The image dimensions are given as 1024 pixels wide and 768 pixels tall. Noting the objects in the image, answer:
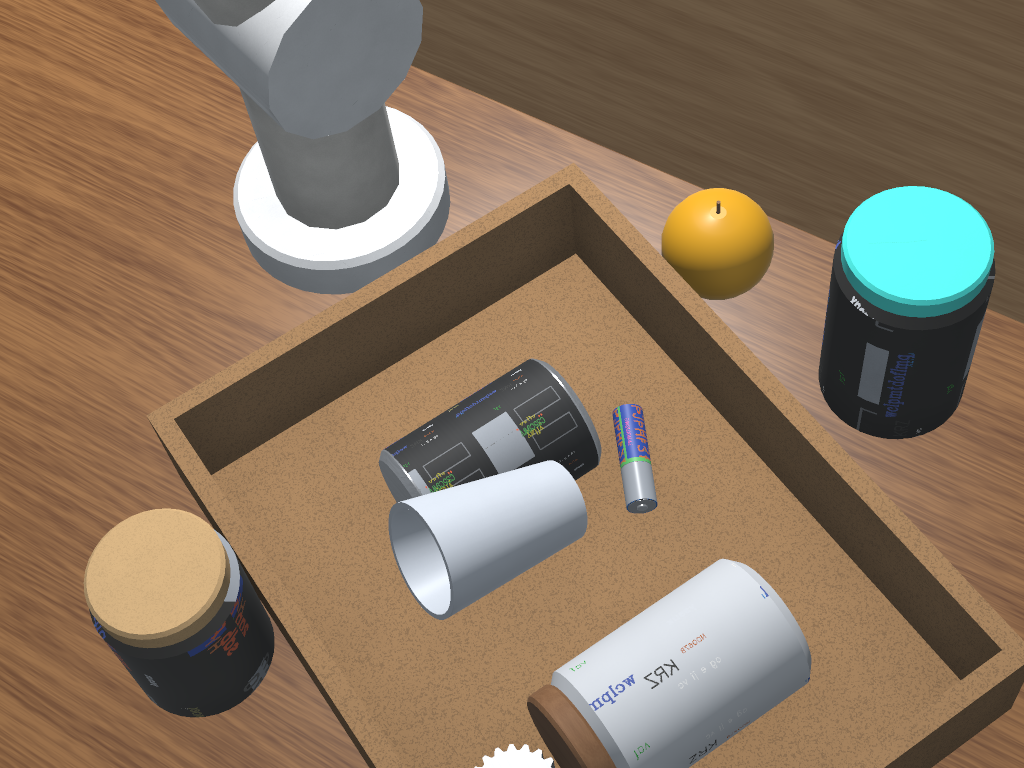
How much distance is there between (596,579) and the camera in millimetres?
926

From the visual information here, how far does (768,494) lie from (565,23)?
1.906ft

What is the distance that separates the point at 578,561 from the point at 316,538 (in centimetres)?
15.6

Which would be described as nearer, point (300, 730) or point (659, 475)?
point (300, 730)

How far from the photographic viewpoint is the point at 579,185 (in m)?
0.986

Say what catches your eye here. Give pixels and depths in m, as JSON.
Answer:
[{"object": "jar", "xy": [179, 612], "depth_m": 0.819}, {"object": "cup", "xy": [483, 534], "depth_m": 0.833}]

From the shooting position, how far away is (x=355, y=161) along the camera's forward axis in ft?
3.252

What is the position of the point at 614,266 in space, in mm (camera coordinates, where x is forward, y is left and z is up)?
(997, -63, 72)

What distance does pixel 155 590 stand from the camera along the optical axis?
0.827 metres

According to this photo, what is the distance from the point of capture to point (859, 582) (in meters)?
0.910

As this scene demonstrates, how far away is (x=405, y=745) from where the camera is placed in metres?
0.884

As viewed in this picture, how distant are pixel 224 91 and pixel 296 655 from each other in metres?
0.442

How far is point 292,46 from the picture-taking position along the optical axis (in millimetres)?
863

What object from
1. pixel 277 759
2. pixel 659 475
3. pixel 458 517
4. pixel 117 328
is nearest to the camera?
pixel 458 517

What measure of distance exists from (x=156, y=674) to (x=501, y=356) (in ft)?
0.973

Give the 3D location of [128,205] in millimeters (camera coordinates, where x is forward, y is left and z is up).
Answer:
(1108, 263, 122)

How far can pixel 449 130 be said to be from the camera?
1.117 m

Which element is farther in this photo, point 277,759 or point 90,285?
point 90,285
